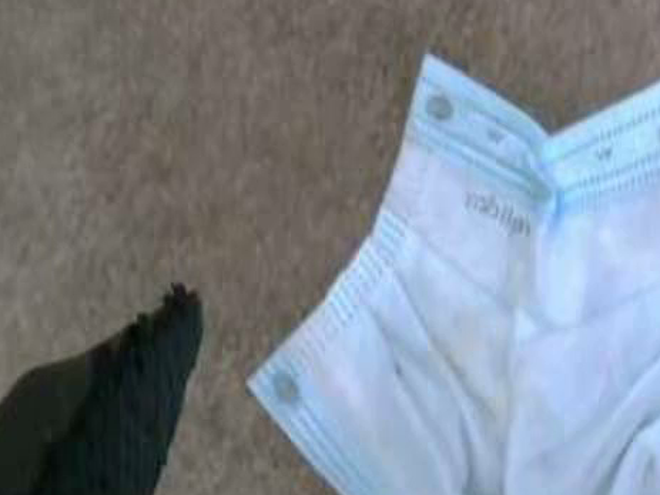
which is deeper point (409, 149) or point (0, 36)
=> point (0, 36)
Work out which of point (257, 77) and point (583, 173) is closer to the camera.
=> point (583, 173)
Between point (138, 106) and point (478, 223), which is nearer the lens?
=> point (478, 223)
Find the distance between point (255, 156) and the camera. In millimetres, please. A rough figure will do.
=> 216 millimetres
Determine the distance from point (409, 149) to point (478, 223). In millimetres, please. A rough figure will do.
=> 25 millimetres
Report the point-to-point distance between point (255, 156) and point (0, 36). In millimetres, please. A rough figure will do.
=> 98 millimetres
